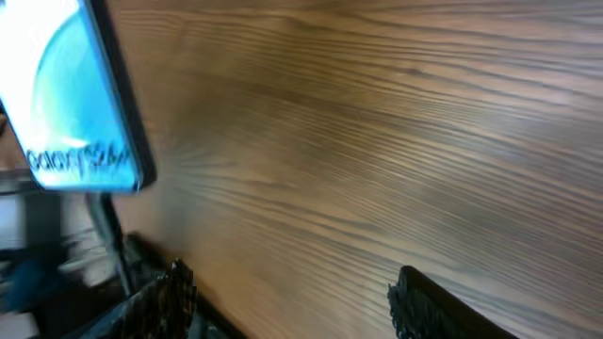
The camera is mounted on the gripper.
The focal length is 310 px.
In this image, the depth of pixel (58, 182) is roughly 11.7 cm.
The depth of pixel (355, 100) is 25.5 cm.
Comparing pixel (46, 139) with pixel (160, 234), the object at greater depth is pixel (160, 234).
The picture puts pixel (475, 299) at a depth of 21.2 cm.
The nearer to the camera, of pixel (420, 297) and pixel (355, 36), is pixel (420, 297).
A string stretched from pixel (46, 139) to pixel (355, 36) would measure 21.9 cm.
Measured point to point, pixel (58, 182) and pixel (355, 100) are 20.6 cm apart.
